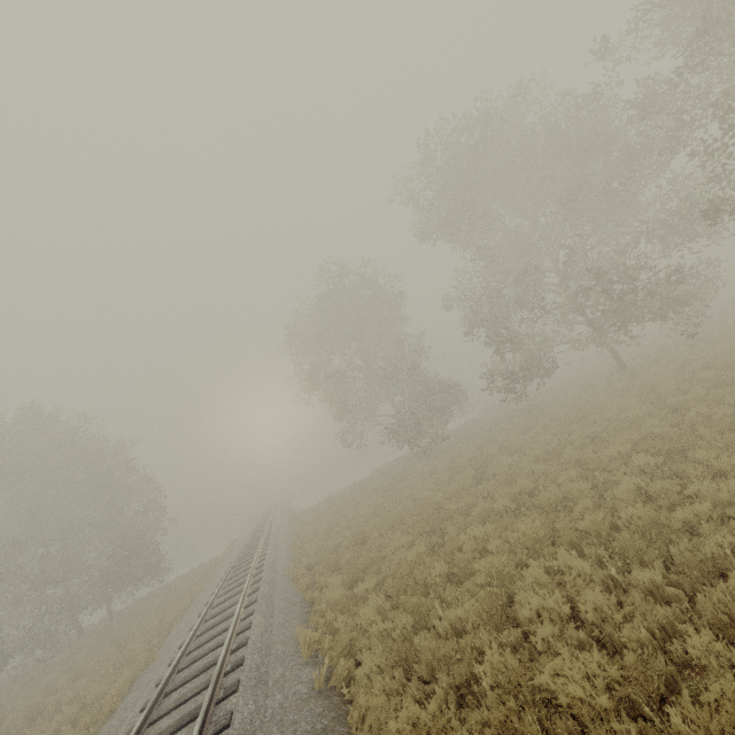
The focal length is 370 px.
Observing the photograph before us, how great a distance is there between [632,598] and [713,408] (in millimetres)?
7477

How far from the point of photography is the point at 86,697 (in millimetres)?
11562

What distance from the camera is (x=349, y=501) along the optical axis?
2609cm

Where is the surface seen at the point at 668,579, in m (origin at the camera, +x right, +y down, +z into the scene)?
(4.34, 3.05, 5.29)

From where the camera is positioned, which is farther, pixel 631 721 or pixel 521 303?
pixel 521 303

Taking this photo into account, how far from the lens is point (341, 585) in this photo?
10.5 metres

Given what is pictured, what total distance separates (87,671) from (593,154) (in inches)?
1252

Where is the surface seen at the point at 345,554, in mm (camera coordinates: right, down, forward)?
(-805, 6709, 13211)

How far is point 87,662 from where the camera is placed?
16938 mm

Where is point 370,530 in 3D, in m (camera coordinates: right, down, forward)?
(0.12, 6.64, 15.02)

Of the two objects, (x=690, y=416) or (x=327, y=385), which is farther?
(x=327, y=385)

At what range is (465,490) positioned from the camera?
14125 mm

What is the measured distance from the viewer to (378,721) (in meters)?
4.99

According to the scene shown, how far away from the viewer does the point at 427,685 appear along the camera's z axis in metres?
5.80

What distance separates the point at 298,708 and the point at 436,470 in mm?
14610

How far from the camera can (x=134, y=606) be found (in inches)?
1075

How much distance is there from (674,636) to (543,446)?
1029 centimetres

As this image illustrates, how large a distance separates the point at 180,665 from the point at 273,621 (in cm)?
257

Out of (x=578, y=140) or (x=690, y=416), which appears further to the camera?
(x=578, y=140)

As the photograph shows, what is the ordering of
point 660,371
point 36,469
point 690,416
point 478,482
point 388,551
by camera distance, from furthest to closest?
point 36,469, point 660,371, point 478,482, point 388,551, point 690,416

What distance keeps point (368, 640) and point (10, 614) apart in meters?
29.0

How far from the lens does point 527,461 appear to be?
12891 mm

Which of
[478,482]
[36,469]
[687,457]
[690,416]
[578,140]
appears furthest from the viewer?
[36,469]
